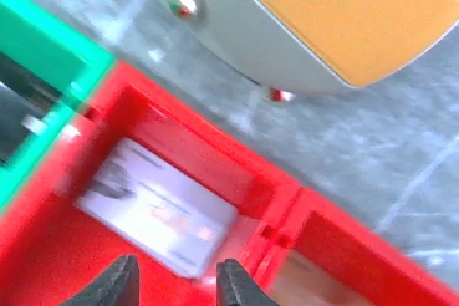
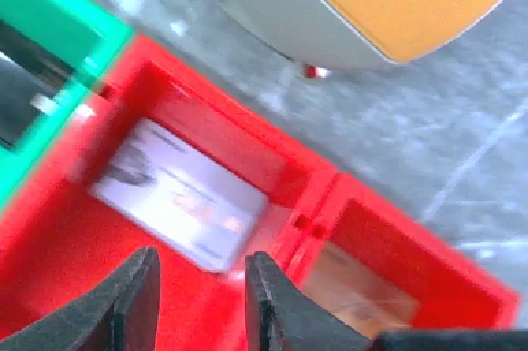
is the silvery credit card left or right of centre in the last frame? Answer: left
